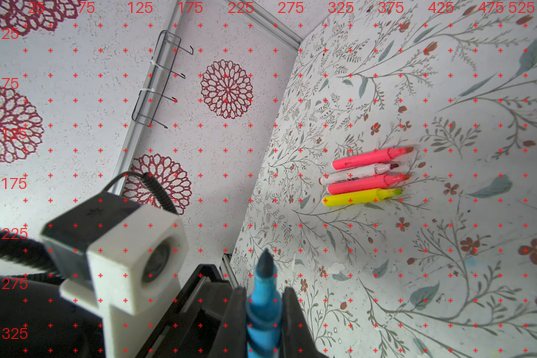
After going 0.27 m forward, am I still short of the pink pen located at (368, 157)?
no
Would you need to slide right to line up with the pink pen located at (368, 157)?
yes
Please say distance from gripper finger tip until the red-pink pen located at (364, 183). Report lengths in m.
roughly 0.227 m
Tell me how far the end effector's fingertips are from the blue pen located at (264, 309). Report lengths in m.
roughly 0.021 m
